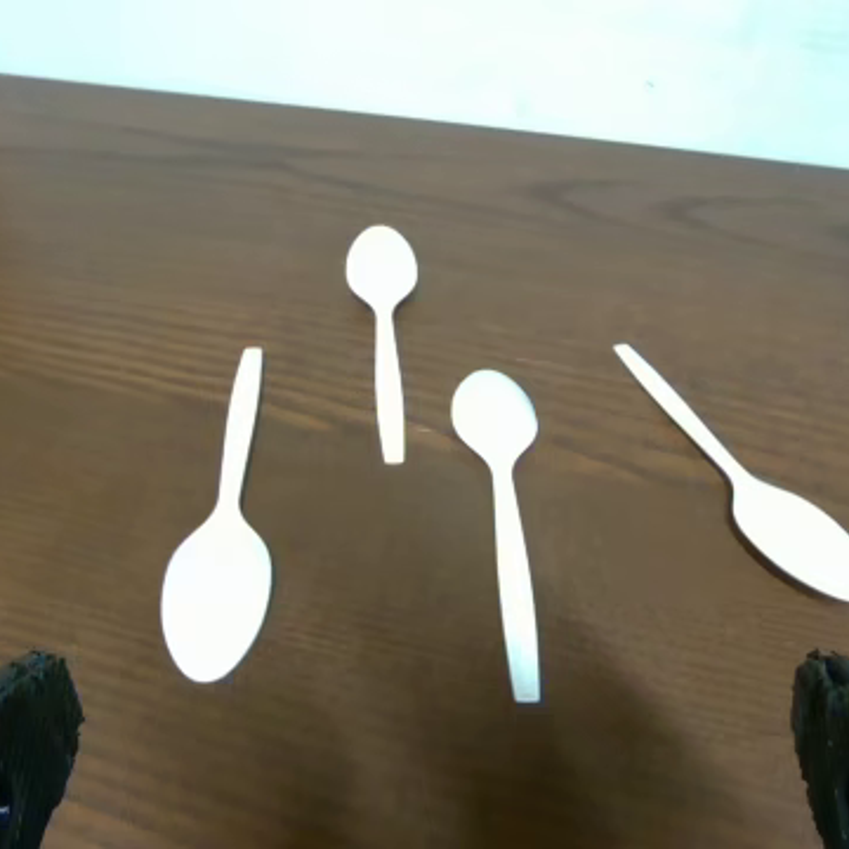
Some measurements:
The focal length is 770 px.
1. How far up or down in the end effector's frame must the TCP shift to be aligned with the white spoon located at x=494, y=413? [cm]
7 centimetres down
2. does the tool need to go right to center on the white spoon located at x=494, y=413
yes
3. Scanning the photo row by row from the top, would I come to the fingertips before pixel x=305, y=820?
yes
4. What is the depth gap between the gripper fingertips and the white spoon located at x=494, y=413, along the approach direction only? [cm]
24 centimetres
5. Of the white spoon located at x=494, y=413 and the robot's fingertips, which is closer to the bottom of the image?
the robot's fingertips
